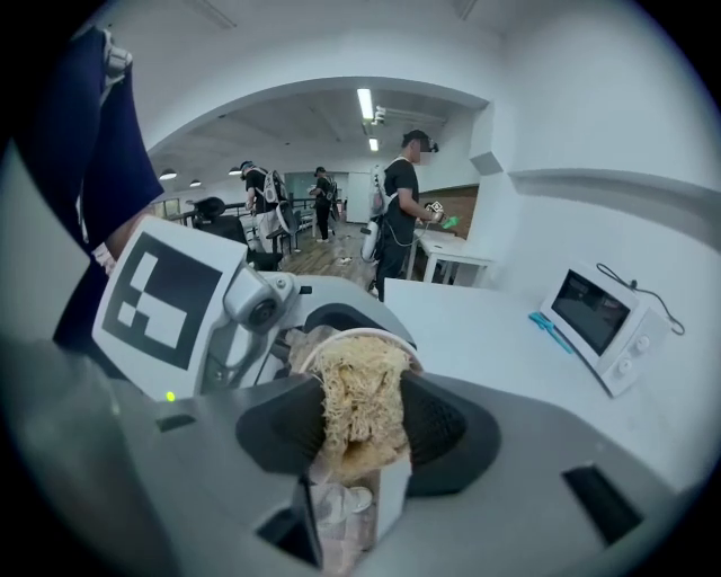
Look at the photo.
> The spot at [303, 136] — depth? Round it.
388 cm
> how far away is the spot at [509, 379] from the camera in this shot
Round it.
27 cm
> does the camera sit more than 6.4 cm from the spot at [344, 289]
Return a boolean.
True
> Hey, which is nearer the camera, the spot at [327, 362] or the spot at [482, 249]?
The spot at [327, 362]
